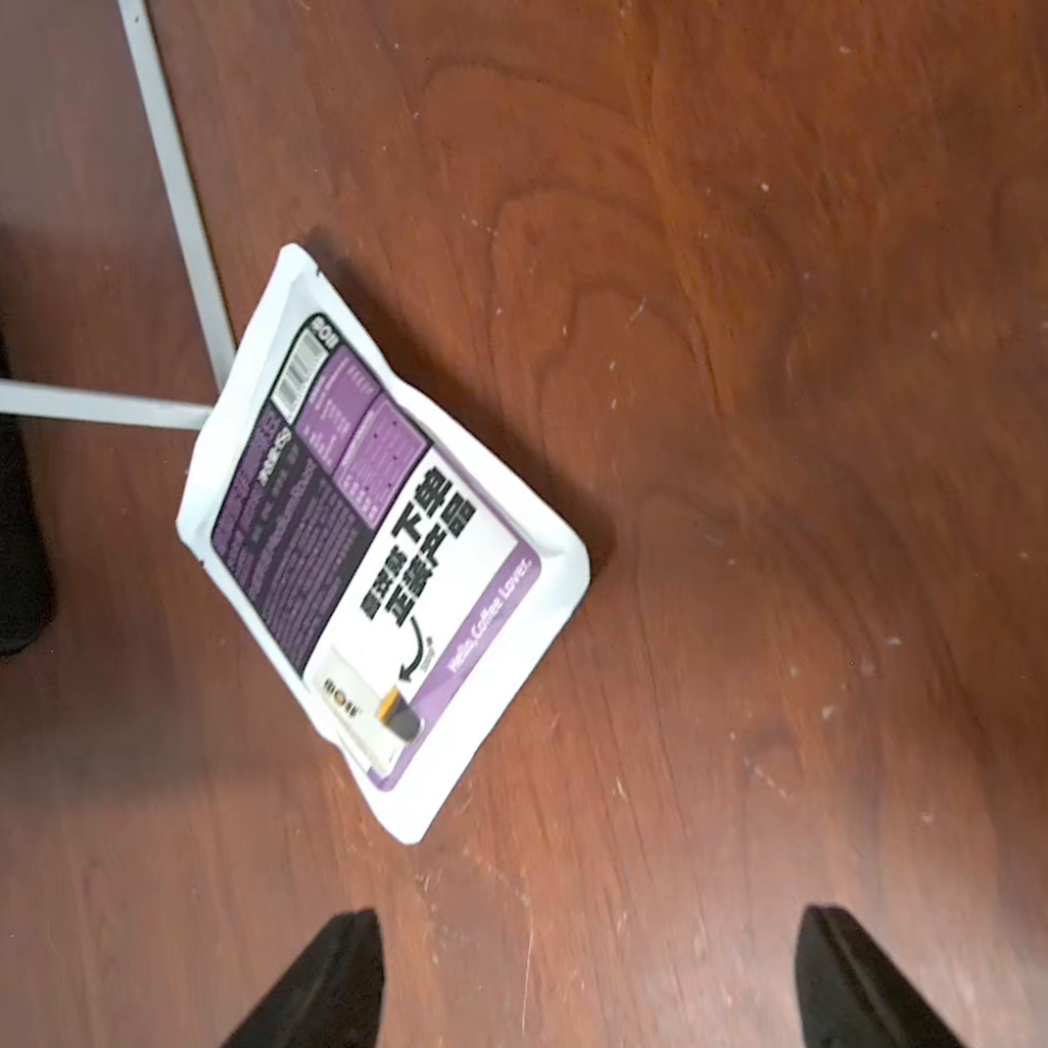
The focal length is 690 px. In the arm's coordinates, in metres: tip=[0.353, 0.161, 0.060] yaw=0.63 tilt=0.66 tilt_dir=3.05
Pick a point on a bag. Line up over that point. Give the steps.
Bag: at (397, 567)
Where the gripper would land: (722, 824)
Offset right in the image ≈ -0.080 m
Offset up in the image ≈ 0.046 m
Image right, in the arm's axes = (cos(yaw), sin(yaw)) = (cos(0.63), sin(0.63)) = (0.808, 0.589)
Image up, in the arm's axes = (-sin(yaw), cos(yaw)) = (-0.589, 0.808)
Move = offset right · image right + offset up · image up = -0.080 · (0.808, 0.589) + 0.046 · (-0.589, 0.808) = (-0.092, -0.010) m
Target = tip + move = (0.353, 0.161) + (-0.092, -0.010) = (0.261, 0.151) m
Distance to move = √((-0.092)² + (-0.010)²) = 0.093 m
Lined up to begin with (within 0.02 m)? 0.093 ≥ 0.02, so no
